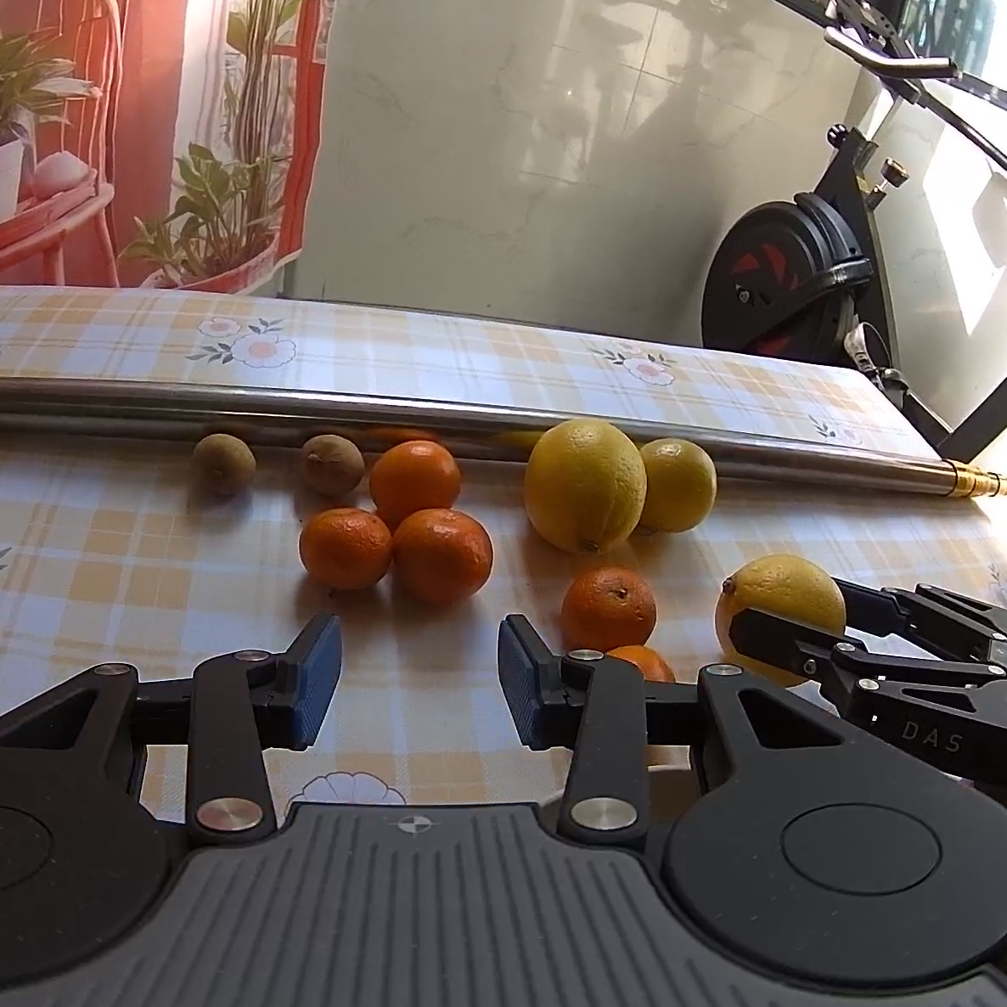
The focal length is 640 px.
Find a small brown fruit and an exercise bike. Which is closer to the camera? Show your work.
Small brown fruit: at (331, 460), depth ≈ 26.7 cm
Exercise bike: at (798, 272), depth ≈ 103.7 cm
Depths: 26.7 < 103.7
Closer: small brown fruit
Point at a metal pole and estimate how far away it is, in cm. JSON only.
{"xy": [76, 407], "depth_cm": 26.8}
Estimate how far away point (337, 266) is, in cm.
133.3
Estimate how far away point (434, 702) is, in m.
0.22
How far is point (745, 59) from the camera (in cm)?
108.4
